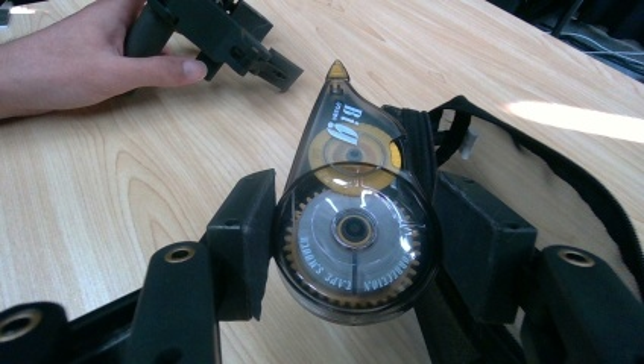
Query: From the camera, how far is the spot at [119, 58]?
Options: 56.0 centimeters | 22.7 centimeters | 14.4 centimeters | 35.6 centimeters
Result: 22.7 centimeters
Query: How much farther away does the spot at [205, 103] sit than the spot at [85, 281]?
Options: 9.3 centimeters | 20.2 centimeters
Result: 9.3 centimeters
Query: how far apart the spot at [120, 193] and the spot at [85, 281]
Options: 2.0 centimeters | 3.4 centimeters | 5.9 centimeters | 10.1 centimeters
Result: 5.9 centimeters
